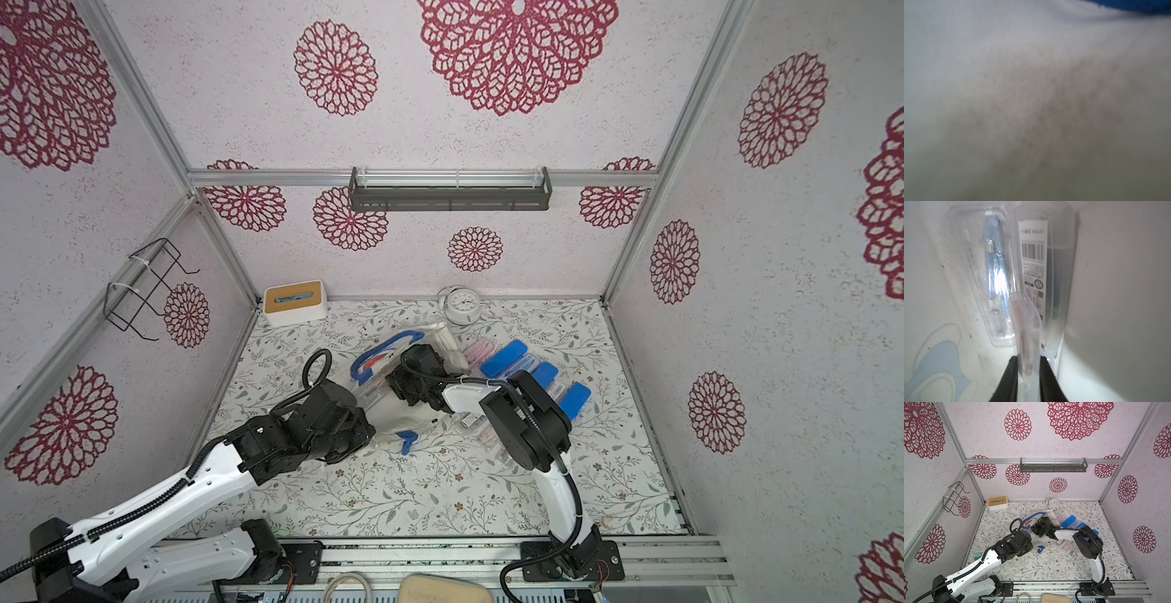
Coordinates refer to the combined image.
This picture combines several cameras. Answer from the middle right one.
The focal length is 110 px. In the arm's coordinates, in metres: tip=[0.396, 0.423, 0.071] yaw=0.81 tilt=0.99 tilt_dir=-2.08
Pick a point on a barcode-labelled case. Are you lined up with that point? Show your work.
Barcode-labelled case: at (1033, 261)
Spot straight below the gripper: (1068, 335)
Offset right in the image ≈ -0.032 m
Offset up in the image ≈ 0.068 m
Image right, in the arm's axes = (cos(yaw), sin(yaw)) = (cos(0.81), sin(0.81)) = (0.689, 0.724)
Image up, in the arm's axes = (-sin(yaw), cos(yaw)) = (-0.724, 0.689)
Move = offset right × image right + offset up × image up = -0.032 × (0.689, 0.724) + 0.068 × (-0.724, 0.689) = (-0.071, 0.024) m
Target = tip + move = (0.396, 0.423) + (-0.071, 0.024) = (0.325, 0.447) m
Distance to move = √((-0.071)² + 0.024²) = 0.075 m
Lined up (within 0.02 m)? 0.075 ≥ 0.02, so no
